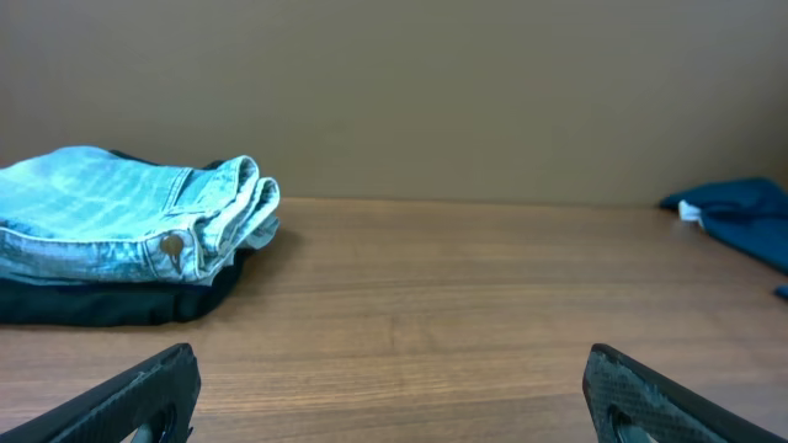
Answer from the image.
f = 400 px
**Moving the black garment located at (107, 303) away from the photo's centre by pulling: which side is the puller on, right or left?**
left

**If the image were mirrored left to right before planning, on which side, left or right, would the blue fabric located at (94, 204) appear?**
right

